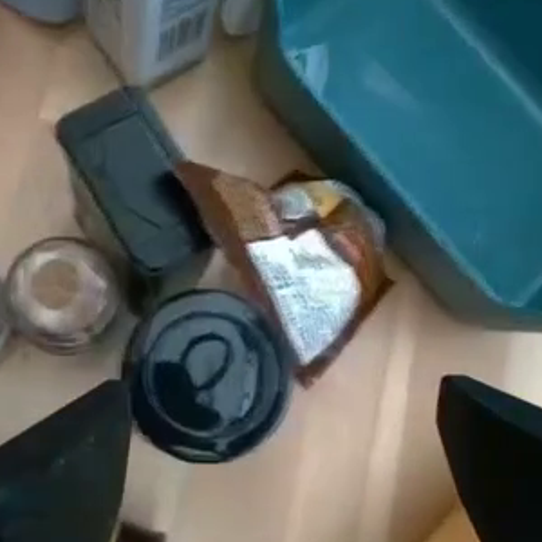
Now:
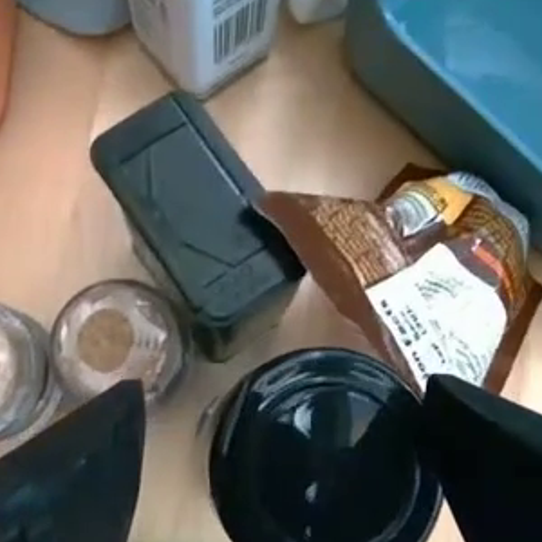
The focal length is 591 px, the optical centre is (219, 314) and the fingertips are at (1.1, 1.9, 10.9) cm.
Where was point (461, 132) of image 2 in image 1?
[337, 148]
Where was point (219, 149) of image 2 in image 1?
[161, 135]
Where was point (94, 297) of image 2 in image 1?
[48, 249]
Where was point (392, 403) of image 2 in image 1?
[255, 331]
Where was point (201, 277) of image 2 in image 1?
[140, 236]
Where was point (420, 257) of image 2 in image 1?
[297, 236]
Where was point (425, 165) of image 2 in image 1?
[308, 172]
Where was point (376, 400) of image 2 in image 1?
[244, 328]
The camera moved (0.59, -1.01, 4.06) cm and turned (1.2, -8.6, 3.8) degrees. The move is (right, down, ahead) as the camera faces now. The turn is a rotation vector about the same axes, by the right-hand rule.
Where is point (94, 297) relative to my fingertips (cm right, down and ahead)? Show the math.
Same point in image 1: (48, 249)
Lens distortion: small
With the camera's turn undone = (48, 249) rotated by (-1.2, 8.6, -3.8) degrees = (138, 272)
Parallax in x = 138 - 94 = 44 px
Pixels from centre = 138 - 219 = -81 px
Depth = (focal length × move right - pixels from centre × move ahead) / parallax = (591 × 0.59 - (-81) × 4.06) / 44 = (348.69 - (-328.86)) / 44 = 677.55 / 44 = 15.4 cm
Right of the camera = (x - centre x) × depth / focal length = (94 - 219) × 15.4 / 591 = -3.3 cm
Down from the camera = (y - centre y) × depth / focal length = (297 - 314) × 15.4 / 591 = -0.4 cm
From the fingertips = (right, down, depth) - fingertips = (-3.3, -0.4, 15.4) - (1.1, 1.9, 10.9) = (-4.4, -2.3, 4.5) cm
Between the fingers? no
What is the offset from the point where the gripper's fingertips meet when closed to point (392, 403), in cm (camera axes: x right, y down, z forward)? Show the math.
Same point in image 1: (255, 331)
Lens distortion: small
With the camera's turn undone = (255, 331) rotated by (-1.2, 8.6, -3.8) degrees = (347, 338)
Parallax in y = 338 - 403 = -65 px
Pixels from centre = 338 - 314 = 24 px
Depth = (focal length × move down - pixels from centre × move ahead) / parallax = (591 × (-1.01) - 24 × 4.06) / (-65) = (-596.91 - 97.44) / (-65) = -694.35 / (-65) = 10.7 cm
Right of the camera = (x - centre x) × depth / focal length = (392 - 219) × 10.7 / 591 = 3.1 cm
Down from the camera = (y - centre y) × depth / focal length = (403 - 314) × 10.7 / 591 = 1.6 cm
From the fingertips = (right, down, depth) - fingertips = (3.1, 1.6, 10.7) - (1.1, 1.9, 10.9) = (2.0, -0.3, -0.2) cm
Between the fingers? maybe
